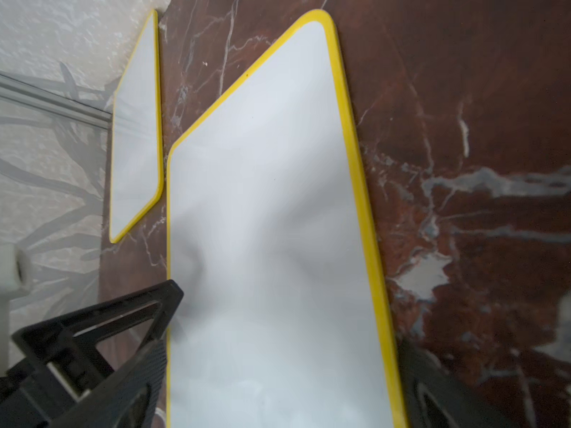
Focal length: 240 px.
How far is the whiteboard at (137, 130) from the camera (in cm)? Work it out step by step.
Physical size ~ 29.8 cm
Endpoints: (135, 223), (141, 33)
Size in the image = sqrt((141 - 135)**2 + (223 - 33)**2) = 190 px
Depth = focal length * physical size / size in the image = 240 * 29.8 / 190 = 37.6 cm
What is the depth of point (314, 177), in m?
0.134
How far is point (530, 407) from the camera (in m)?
0.074
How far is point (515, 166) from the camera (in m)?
0.081
